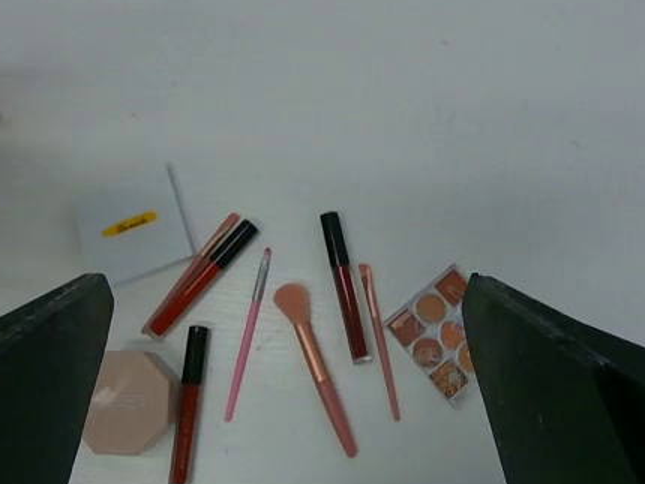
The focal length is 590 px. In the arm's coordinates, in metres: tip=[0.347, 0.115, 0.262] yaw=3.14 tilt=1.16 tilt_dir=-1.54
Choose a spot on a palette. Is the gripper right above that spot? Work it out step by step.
Palette: at (426, 325)
Where the gripper would land: (321, 349)
Offset right in the picture ≈ 0.069 m
Offset up in the picture ≈ 0.014 m
Picture right, in the arm's axes = (cos(yaw), sin(yaw)) = (cos(3.14), sin(3.14)) = (-1.000, 0.002)
Picture up, in the arm's axes = (-sin(yaw), cos(yaw)) = (-0.002, -1.000)
Move = offset right × picture right + offset up × picture up = 0.069 × (-1.000, 0.002) + 0.014 × (-0.002, -1.000) = (-0.069, -0.014) m
Target = tip + move = (0.347, 0.115) + (-0.069, -0.014) = (0.278, 0.101) m
Distance to move = √((-0.069)² + (-0.014)²) = 0.070 m
Lined up (within 0.02 m)? 0.070 ≥ 0.02, so no
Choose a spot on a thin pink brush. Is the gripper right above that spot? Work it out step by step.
Thin pink brush: at (266, 259)
Where the gripper would land: (321, 349)
Offset right in the picture ≈ -0.038 m
Offset up in the picture ≈ 0.061 m
Picture right, in the arm's axes = (cos(yaw), sin(yaw)) = (cos(3.14), sin(3.14)) = (-1.000, 0.002)
Picture up, in the arm's axes = (-sin(yaw), cos(yaw)) = (-0.002, -1.000)
Move = offset right × picture right + offset up × picture up = -0.038 × (-1.000, 0.002) + 0.061 × (-0.002, -1.000) = (0.038, -0.061) m
Target = tip + move = (0.347, 0.115) + (0.038, -0.061) = (0.385, 0.054) m
Distance to move = √(0.038² + (-0.061)²) = 0.072 m
Lined up (within 0.02 m)? 0.072 ≥ 0.02, so no
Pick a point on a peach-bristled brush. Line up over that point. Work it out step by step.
Peach-bristled brush: at (293, 300)
Where the gripper would land: (321, 349)
Offset right in the picture ≈ -0.019 m
Offset up in the picture ≈ 0.032 m
Picture right, in the arm's axes = (cos(yaw), sin(yaw)) = (cos(3.14), sin(3.14)) = (-1.000, 0.002)
Picture up, in the arm's axes = (-sin(yaw), cos(yaw)) = (-0.002, -1.000)
Move = offset right × picture right + offset up × picture up = -0.019 × (-1.000, 0.002) + 0.032 × (-0.002, -1.000) = (0.019, -0.032) m
Target = tip + move = (0.347, 0.115) + (0.019, -0.032) = (0.366, 0.083) m
Distance to move = √(0.019² + (-0.032)²) = 0.037 m
Already lined up (within 0.02 m)? 0.037 ≥ 0.02, so no
